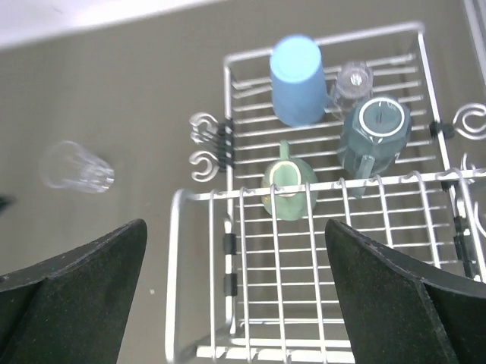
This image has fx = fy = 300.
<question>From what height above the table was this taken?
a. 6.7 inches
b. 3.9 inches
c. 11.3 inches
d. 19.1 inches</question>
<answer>d</answer>
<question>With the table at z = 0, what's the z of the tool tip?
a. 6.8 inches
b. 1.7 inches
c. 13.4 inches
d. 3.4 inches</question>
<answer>c</answer>
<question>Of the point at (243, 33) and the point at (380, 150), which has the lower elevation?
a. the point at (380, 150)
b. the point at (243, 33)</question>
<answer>b</answer>
